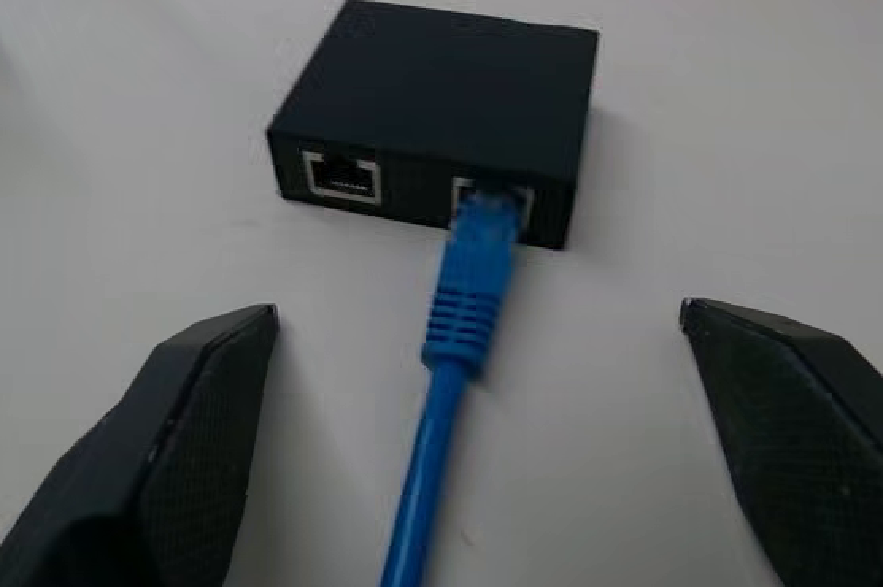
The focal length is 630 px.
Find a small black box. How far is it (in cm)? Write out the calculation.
Location: (420, 124)
Opposite edges: (291, 92), (581, 140)
Apparent size = sqrt((581 - 291)**2 + (140 - 92)**2) = 294 px
True size ~ 5.5 cm
Depth = focal length * true size / apparent size = 630 * 5.5 / 294 = 11.8 cm
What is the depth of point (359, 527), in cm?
8.9
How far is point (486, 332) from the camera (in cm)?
9.9
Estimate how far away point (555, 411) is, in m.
0.101
